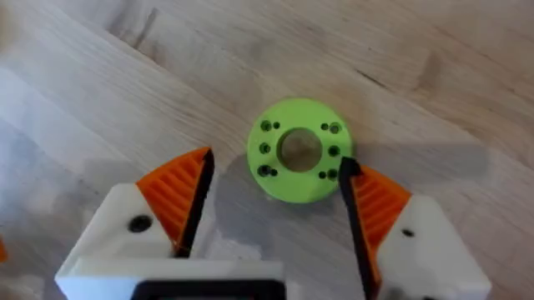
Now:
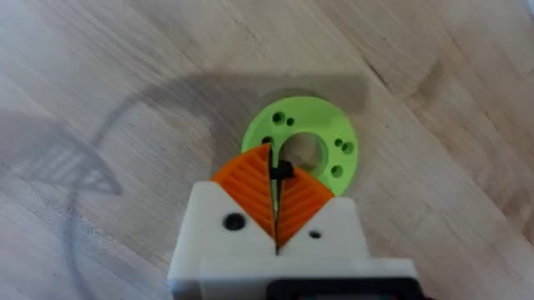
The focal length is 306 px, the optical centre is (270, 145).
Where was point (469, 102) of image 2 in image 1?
[483, 82]
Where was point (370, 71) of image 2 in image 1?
[364, 78]
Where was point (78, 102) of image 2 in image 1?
[143, 149]
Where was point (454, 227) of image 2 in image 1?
[514, 221]
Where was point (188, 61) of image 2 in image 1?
[212, 104]
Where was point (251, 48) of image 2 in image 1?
[256, 84]
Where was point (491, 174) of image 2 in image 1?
out of view
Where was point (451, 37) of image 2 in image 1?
[440, 29]
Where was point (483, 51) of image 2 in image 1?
[482, 32]
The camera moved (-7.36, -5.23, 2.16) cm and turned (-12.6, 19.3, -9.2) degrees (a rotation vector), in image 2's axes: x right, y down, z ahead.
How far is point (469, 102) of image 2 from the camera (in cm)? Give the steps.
In image 1: (483, 82)
Lens distortion: small
With the camera's turn undone = (483, 82) rotated by (12.6, -19.3, 9.2) degrees = (373, 48)
Shift in x = 373 - 469 = -96 px
Pixels from centre = 373 - 270 = 103 px
Depth = (focal length * move right - pixels from centre * move ahead) / shift = (306 * (-7.36) - 103 * 2.16) / (-96) = (-2252.16 - 222.48) / (-96) = -2474.64 / (-96) = 25.8 cm
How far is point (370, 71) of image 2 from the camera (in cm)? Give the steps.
In image 1: (364, 78)
Lens distortion: small
With the camera's turn undone = (364, 78) rotated by (12.6, -19.3, 9.2) degrees = (276, 16)
Shift in x = 276 - 370 = -94 px
Pixels from centre = 276 - 270 = 6 px
Depth = (focal length * move right - pixels from centre * move ahead) / shift = (306 * (-7.36) - 6 * 2.16) / (-94) = (-2252.16 - 12.96) / (-94) = -2265.12 / (-94) = 24.1 cm
